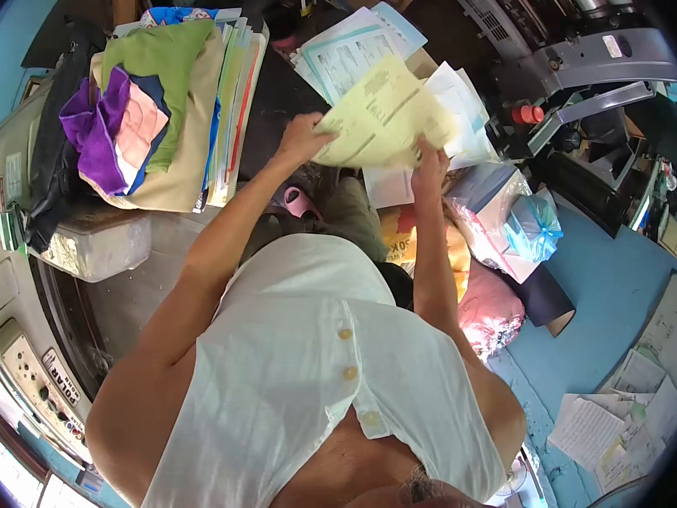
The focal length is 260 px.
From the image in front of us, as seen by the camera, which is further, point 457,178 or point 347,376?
point 457,178

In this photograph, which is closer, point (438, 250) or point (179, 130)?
point (179, 130)

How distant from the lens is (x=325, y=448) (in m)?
0.14

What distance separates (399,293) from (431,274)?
72mm

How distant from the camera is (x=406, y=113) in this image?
0.45m

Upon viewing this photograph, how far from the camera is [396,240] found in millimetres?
809

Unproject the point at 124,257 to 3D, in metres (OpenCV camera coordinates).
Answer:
(-0.366, 0.009, 0.335)

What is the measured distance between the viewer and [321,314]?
24.9cm

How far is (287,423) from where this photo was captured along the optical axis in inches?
5.78

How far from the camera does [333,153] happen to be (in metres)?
0.48

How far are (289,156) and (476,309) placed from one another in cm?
96.3

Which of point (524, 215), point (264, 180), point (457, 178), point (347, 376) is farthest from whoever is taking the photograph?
point (457, 178)

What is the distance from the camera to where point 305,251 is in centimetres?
39.7

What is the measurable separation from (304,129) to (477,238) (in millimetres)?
799

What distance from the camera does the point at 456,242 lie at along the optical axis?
879mm

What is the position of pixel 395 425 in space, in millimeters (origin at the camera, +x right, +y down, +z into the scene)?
(44, 126, 158)

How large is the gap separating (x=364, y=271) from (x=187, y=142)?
1.051 ft

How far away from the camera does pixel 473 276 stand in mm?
1109

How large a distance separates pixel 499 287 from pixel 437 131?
2.724 ft

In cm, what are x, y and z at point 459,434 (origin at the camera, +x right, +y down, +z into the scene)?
(10.5, 15.3, 16.3)

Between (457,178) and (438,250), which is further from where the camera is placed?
(457,178)

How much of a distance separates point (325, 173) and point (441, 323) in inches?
42.18

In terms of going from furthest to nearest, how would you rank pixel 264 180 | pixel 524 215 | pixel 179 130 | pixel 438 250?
pixel 524 215, pixel 438 250, pixel 264 180, pixel 179 130
